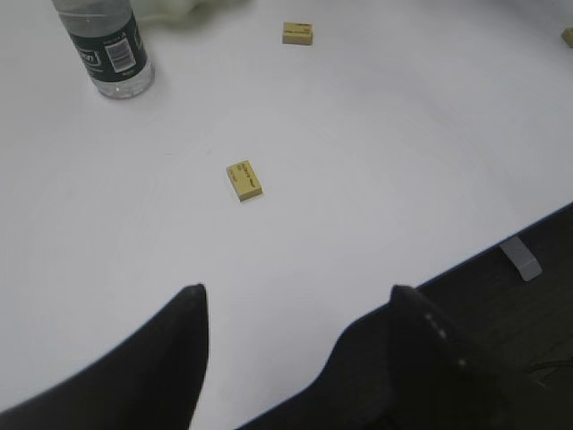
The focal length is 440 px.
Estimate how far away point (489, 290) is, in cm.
118.4
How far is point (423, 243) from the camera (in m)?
0.370
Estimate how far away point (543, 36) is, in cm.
49.9
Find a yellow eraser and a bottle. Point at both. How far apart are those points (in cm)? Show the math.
Yellow eraser: at (242, 174), depth ~ 38.5 cm
Bottle: at (100, 26), depth ~ 37.0 cm
Difference in the image plane ~ 16.8 cm
Depth difference = 38.5 - 37.0 = 1.5 cm
Straight-line distance = sqrt(difference in the image plane**2 + depth difference**2) = sqrt(16.8**2 + 1.5**2) = 16.9 cm
